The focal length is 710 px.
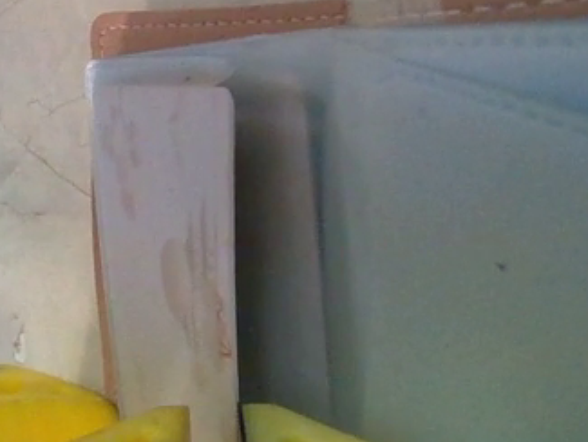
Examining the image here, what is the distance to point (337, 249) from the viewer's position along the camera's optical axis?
0.341ft

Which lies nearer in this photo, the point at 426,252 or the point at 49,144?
the point at 426,252

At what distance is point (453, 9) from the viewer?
98mm

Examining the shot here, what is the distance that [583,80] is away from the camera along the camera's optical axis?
0.259 feet

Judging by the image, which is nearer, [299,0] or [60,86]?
[299,0]

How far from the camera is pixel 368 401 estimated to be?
10.0 cm

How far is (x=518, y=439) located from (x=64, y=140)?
11.3 centimetres

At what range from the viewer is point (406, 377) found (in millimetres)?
95

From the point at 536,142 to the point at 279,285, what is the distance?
46 millimetres

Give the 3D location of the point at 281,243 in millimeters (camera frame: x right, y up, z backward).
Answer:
(-2, -3, -111)

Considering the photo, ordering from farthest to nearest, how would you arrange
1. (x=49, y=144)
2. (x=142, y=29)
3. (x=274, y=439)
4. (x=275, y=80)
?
(x=49, y=144), (x=142, y=29), (x=275, y=80), (x=274, y=439)

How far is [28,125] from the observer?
0.164 meters

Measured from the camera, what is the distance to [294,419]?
8.8 cm

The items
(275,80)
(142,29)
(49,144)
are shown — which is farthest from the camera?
(49,144)

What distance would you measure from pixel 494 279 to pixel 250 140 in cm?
4.5

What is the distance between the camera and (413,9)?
0.332 feet

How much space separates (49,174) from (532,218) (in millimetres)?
115

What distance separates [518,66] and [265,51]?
0.043 metres

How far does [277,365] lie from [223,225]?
2.8cm

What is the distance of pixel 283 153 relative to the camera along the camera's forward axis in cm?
11.0

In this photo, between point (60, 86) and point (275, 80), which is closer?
point (275, 80)

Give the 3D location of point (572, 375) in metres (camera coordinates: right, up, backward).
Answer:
(0.029, -0.016, -0.080)

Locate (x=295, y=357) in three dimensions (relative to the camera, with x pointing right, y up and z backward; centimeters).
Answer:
(0.0, -2.1, -11.1)
